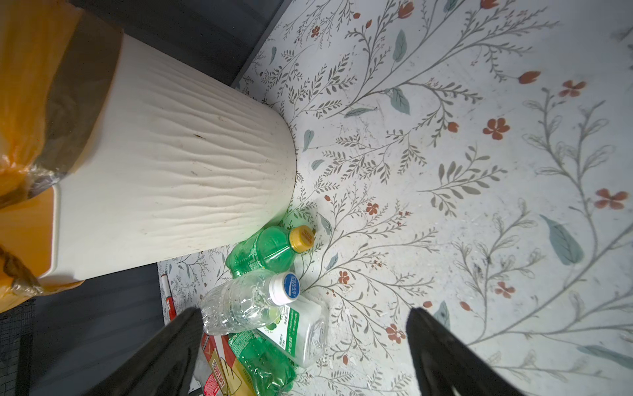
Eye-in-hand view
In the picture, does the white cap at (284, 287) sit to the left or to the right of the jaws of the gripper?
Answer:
left
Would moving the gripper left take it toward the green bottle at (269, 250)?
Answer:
Yes
